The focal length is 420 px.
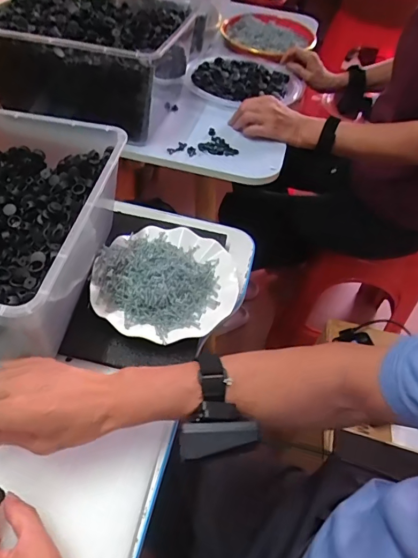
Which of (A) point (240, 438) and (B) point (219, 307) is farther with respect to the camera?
(B) point (219, 307)

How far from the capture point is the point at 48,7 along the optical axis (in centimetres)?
70.5

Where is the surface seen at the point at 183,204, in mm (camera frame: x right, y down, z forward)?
(-85, -250, 1418)

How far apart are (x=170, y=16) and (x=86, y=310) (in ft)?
1.74

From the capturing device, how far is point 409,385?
33.0 cm

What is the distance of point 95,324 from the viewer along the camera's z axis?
1.652 ft

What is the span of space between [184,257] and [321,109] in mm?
1042

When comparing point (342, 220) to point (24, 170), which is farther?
point (342, 220)

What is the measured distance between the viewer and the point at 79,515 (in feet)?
1.27

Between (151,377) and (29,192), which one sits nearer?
(151,377)

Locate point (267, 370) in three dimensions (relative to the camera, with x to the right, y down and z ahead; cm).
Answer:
(5.5, 8.7, 40.2)

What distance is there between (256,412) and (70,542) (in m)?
0.20

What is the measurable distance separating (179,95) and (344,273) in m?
0.54

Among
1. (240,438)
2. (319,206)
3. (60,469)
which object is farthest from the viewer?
(319,206)

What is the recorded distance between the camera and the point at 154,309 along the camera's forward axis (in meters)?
0.51

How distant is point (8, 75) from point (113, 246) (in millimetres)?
323

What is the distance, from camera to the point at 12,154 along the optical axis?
570mm

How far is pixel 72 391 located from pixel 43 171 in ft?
1.08

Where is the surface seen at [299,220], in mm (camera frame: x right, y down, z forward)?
(189, -122, 887)

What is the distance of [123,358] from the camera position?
49.0 cm

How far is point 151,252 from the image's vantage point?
22.07 inches

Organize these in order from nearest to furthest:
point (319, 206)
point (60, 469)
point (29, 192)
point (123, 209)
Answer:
point (60, 469), point (29, 192), point (123, 209), point (319, 206)

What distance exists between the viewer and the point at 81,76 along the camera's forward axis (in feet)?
1.99
